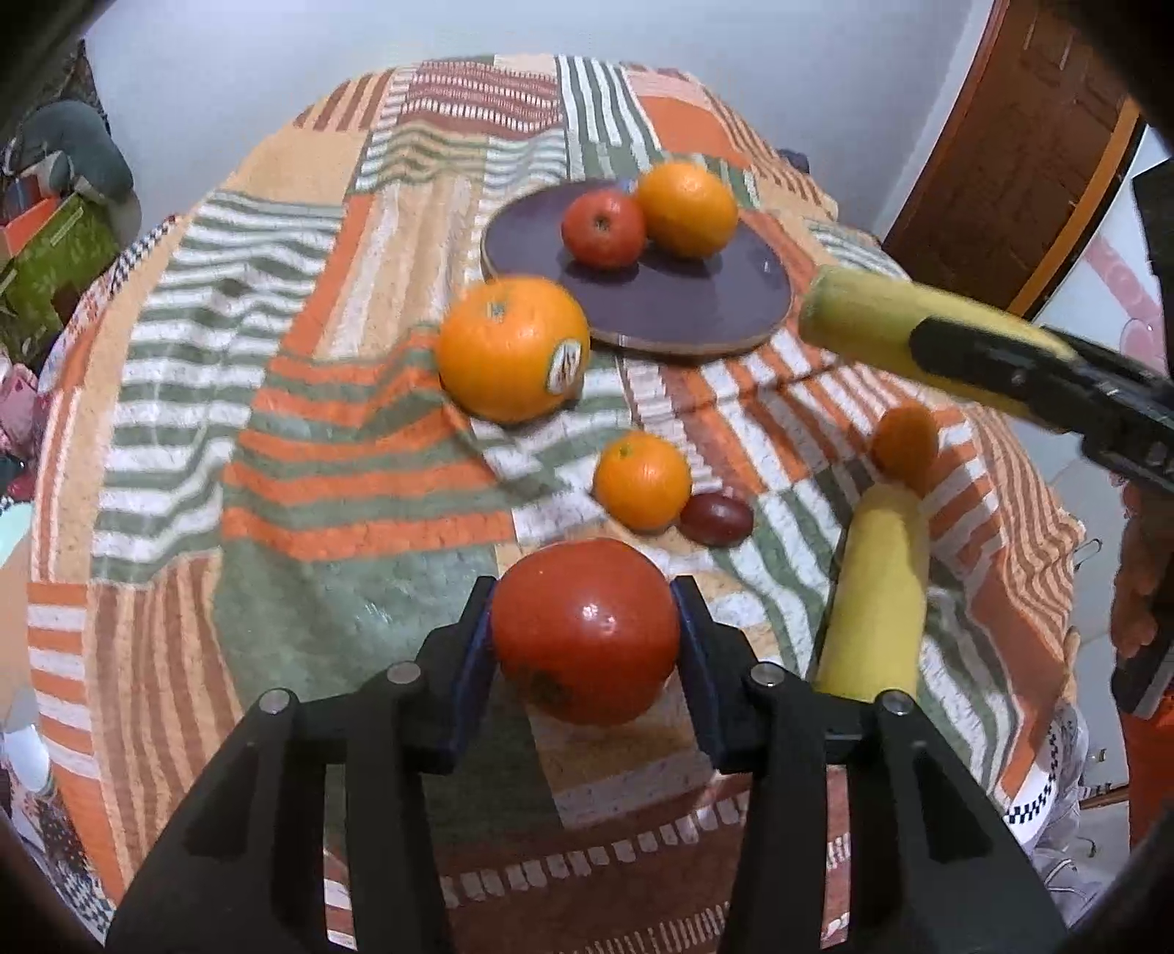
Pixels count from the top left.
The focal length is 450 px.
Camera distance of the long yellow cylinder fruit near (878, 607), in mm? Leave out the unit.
123
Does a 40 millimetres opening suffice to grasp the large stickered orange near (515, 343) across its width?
Nope.
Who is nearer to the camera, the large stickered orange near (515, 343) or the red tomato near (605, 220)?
large stickered orange
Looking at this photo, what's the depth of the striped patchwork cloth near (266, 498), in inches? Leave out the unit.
5.5
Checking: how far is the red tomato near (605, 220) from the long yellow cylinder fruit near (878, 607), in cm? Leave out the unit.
22.7
